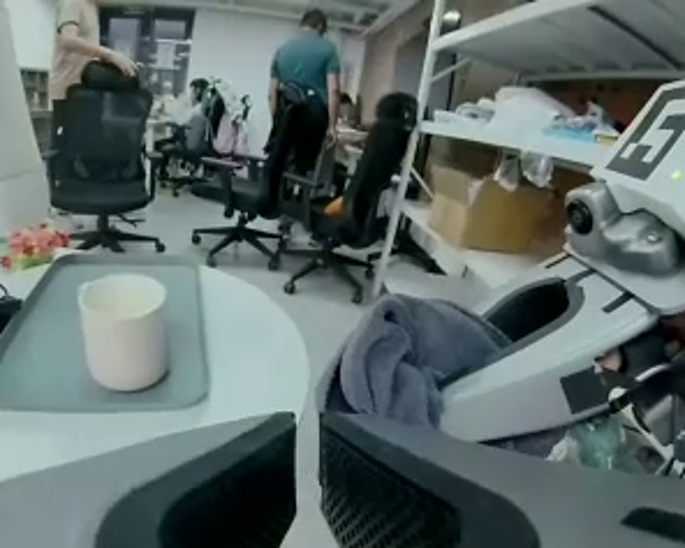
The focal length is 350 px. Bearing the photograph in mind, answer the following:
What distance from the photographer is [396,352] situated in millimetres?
145

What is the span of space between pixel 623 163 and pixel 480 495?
15.5 cm

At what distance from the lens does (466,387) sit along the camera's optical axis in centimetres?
14.2

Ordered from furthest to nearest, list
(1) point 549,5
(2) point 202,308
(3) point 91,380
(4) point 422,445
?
(1) point 549,5, (2) point 202,308, (3) point 91,380, (4) point 422,445

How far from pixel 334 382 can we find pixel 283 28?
519.3cm

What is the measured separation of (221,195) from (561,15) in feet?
5.65

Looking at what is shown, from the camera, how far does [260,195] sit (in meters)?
1.86

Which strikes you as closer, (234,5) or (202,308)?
(202,308)

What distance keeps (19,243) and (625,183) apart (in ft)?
3.20

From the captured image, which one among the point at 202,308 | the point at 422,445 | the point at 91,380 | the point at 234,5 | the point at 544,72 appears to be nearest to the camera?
the point at 422,445

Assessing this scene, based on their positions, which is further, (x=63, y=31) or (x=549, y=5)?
(x=63, y=31)

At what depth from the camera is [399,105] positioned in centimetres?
152.8

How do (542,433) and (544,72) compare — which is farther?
(544,72)

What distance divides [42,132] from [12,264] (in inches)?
160.10

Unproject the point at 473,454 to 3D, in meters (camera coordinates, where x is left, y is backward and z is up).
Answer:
(-0.032, -0.079, -0.044)

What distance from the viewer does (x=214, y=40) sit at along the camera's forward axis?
153.89 inches

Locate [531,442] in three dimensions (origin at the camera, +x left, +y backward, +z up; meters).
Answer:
(-0.083, -0.140, -0.074)

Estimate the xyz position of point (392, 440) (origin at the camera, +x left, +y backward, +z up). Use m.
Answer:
(-0.014, -0.092, -0.045)

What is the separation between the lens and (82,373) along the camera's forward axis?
30.5cm

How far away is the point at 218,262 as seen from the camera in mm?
1999

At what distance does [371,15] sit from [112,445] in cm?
523.5

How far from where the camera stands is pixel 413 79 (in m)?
2.26

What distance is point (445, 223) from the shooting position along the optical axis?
1.21 m
